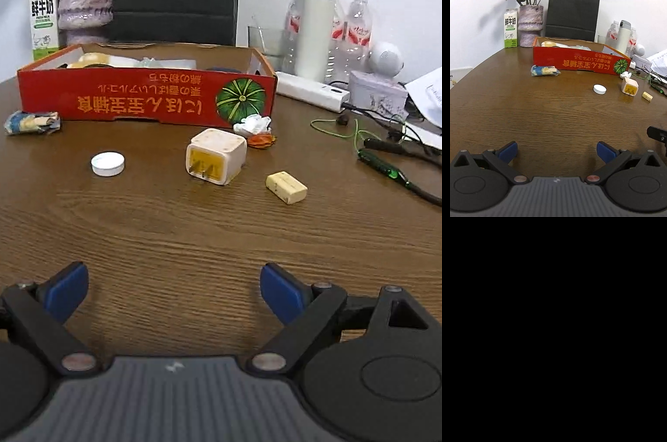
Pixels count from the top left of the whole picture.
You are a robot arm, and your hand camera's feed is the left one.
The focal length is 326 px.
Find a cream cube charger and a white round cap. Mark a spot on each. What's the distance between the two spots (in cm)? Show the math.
Cream cube charger: pixel (214, 157), depth ~ 26.2 cm
White round cap: pixel (108, 164), depth ~ 28.5 cm
Gap across the image ~ 9.2 cm
Depth gap = 28.5 - 26.2 = 2.3 cm
Distance = sqrt(gap across the image**2 + depth gap**2) = sqrt(9.2**2 + 2.3**2) = 9.5 cm
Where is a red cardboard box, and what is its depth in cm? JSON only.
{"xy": [146, 103], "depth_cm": 37.1}
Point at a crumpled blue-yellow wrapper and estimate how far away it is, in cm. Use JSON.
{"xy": [32, 123], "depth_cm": 35.0}
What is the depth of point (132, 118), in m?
0.392
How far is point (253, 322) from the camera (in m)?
0.163
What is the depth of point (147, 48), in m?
0.537
